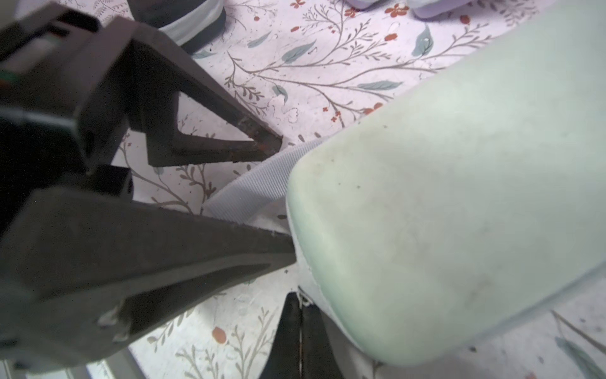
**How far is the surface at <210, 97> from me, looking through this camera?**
It's 10.6 cm away.

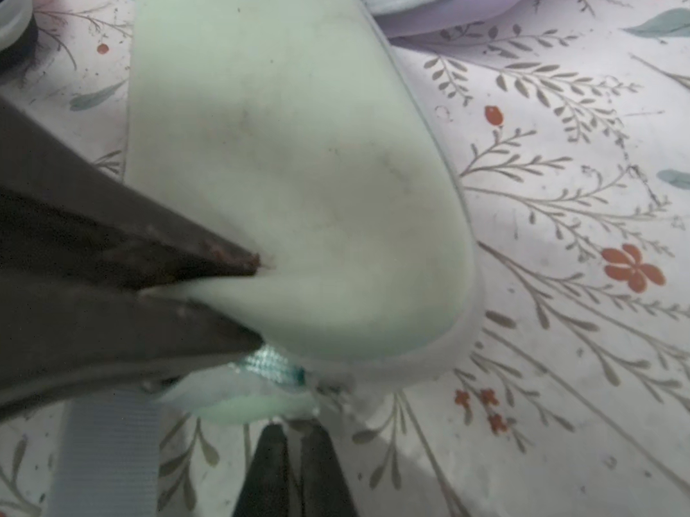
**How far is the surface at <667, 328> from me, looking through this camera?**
It's 12.4 cm away.

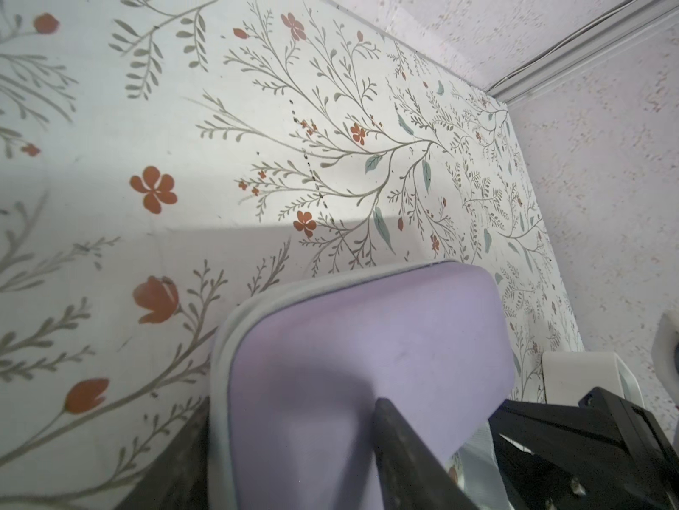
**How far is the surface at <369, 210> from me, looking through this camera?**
It's 19.8 cm away.

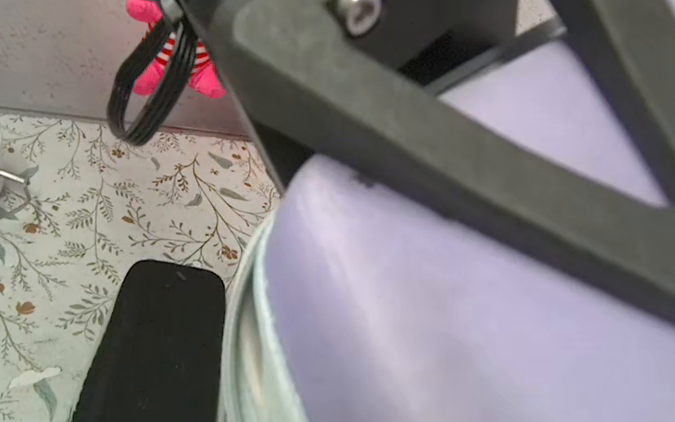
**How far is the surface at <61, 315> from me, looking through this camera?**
It's 35.7 cm away.

